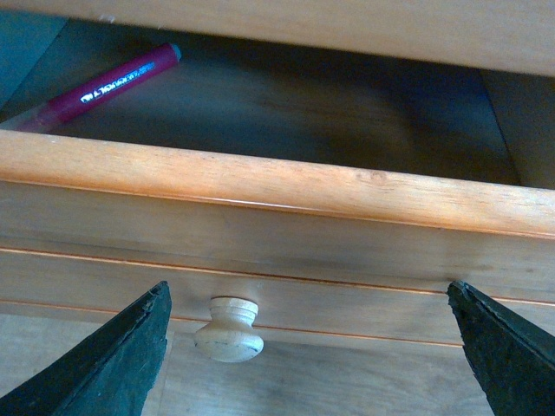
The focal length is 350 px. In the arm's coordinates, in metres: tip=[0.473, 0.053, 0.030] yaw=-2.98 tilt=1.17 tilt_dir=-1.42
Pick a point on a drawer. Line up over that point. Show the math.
Drawer: pixel (347, 251)
Where the gripper would land: (304, 289)
Gap right in the picture ≈ 0.007 m
Gap up in the picture ≈ 0.000 m
Picture right, in the arm's axes = (cos(yaw), sin(yaw)) = (cos(-2.98), sin(-2.98)) = (-0.987, -0.161)
Picture up, in the arm's axes = (-sin(yaw), cos(yaw)) = (0.161, -0.987)
Move = gap right · picture right + gap up · picture up = 0.007 · (-0.987, -0.161) + 0.000 · (0.161, -0.987) = (-0.007, -0.001) m
New position = tip + move = (0.473, 0.053) + (-0.007, -0.001) = (0.466, 0.052) m
Length of the move = √((-0.007)² + (-0.001)²) = 0.007 m
Lined up before the move (within 0.02 m)? 0.007 < 0.02, so yes
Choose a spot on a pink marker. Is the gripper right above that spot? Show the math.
Pink marker: pixel (107, 84)
Where the gripper would land: (304, 289)
Gap right in the picture ≈ -0.118 m
Gap up in the picture ≈ 0.156 m
Picture right, in the arm's axes = (cos(yaw), sin(yaw)) = (cos(-2.98), sin(-2.98)) = (-0.987, -0.161)
Picture up, in the arm's axes = (-sin(yaw), cos(yaw)) = (0.161, -0.987)
Move = gap right · picture right + gap up · picture up = -0.118 · (-0.987, -0.161) + 0.156 · (0.161, -0.987) = (0.142, -0.135) m
New position = tip + move = (0.473, 0.053) + (0.142, -0.135) = (0.615, -0.082) m
Length of the move = √(0.142² + (-0.135)²) = 0.196 m
Lined up (within 0.02 m)? 0.196 ≥ 0.02, so no
